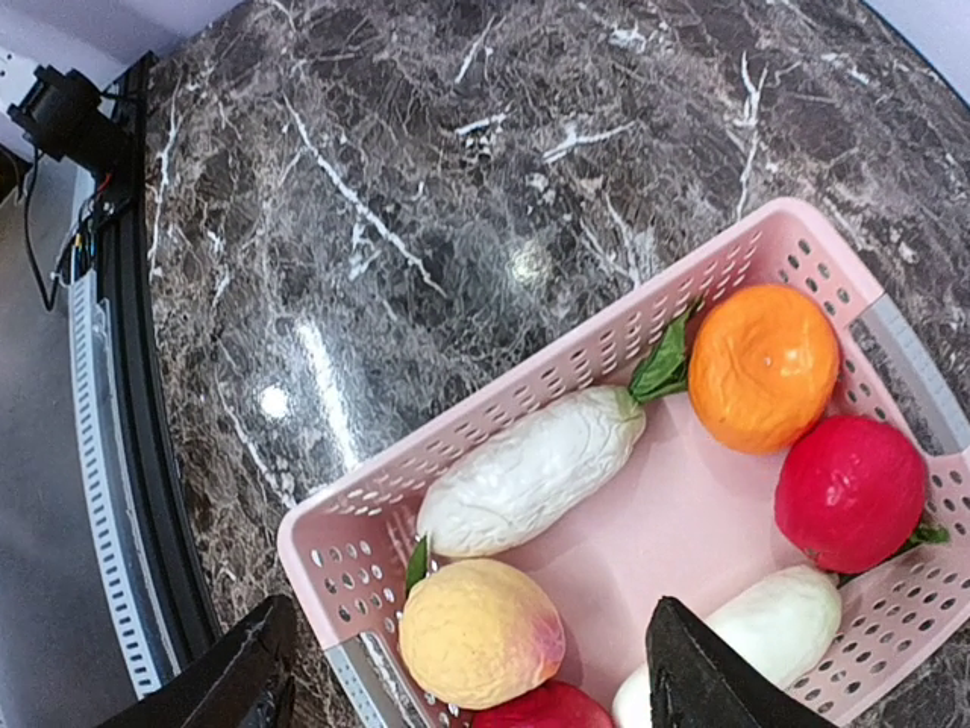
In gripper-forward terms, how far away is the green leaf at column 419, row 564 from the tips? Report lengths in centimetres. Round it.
~12 cm
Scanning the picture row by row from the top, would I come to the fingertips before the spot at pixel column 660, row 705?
Yes
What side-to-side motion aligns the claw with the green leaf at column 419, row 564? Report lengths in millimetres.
Left 27 mm
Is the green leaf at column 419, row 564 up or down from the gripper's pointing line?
Down
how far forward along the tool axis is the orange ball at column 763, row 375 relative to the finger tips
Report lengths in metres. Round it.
~0.13 m
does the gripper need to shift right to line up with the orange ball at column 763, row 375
Yes
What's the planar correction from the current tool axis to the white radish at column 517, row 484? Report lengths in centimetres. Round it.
Right 2 cm, down 6 cm
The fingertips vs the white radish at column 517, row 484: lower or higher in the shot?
Lower
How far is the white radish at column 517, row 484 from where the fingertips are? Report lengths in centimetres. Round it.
~14 cm
